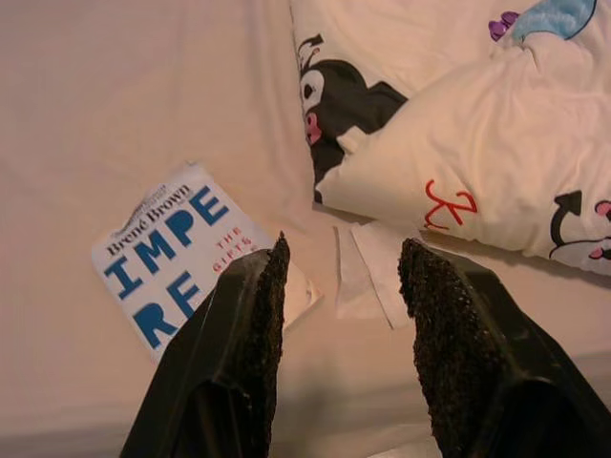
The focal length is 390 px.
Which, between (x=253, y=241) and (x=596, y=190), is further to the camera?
(x=253, y=241)

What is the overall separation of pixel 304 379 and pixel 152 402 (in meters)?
0.296

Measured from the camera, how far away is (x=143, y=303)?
0.361 metres

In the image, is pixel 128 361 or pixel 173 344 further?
pixel 128 361

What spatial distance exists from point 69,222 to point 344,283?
0.300m

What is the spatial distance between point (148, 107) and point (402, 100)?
32.2 cm

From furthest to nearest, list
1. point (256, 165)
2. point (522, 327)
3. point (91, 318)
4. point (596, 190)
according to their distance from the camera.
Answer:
1. point (256, 165)
2. point (91, 318)
3. point (596, 190)
4. point (522, 327)

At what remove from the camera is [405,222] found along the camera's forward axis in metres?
0.365

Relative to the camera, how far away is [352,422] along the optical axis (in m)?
0.346

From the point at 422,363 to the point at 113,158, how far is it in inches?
18.18

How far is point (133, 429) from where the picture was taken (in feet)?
0.192

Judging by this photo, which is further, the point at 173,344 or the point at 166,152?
the point at 166,152

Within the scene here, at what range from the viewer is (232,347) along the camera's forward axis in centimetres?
6.3

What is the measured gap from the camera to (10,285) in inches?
14.86

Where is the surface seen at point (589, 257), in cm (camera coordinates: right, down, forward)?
(23.4, 2.6, 32.2)

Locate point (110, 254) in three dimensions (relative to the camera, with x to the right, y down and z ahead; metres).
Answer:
(-0.200, 0.029, 0.389)

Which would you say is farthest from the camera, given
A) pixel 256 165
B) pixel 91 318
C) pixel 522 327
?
pixel 256 165

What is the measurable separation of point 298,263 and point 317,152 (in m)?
0.130

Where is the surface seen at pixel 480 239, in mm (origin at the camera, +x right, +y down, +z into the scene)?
(154, 12, 346)

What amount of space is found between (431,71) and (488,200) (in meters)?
0.197

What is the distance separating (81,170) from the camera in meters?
0.449

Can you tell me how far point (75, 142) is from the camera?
0.472 meters

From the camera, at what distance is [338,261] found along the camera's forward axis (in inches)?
14.93
